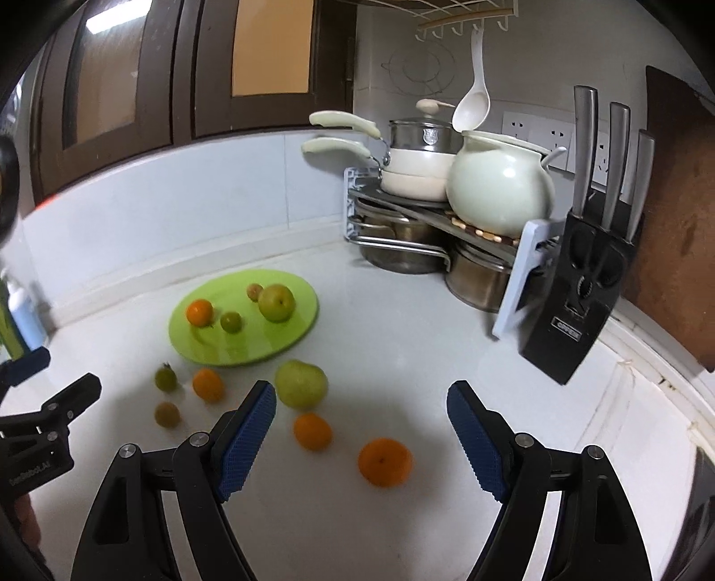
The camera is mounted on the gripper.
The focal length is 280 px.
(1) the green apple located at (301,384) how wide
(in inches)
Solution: 1.9 inches.
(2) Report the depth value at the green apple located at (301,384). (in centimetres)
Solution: 23.2 centimetres.
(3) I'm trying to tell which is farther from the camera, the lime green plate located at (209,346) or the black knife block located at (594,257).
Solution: The lime green plate.
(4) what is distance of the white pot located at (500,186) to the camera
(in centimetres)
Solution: 26.6 centimetres.
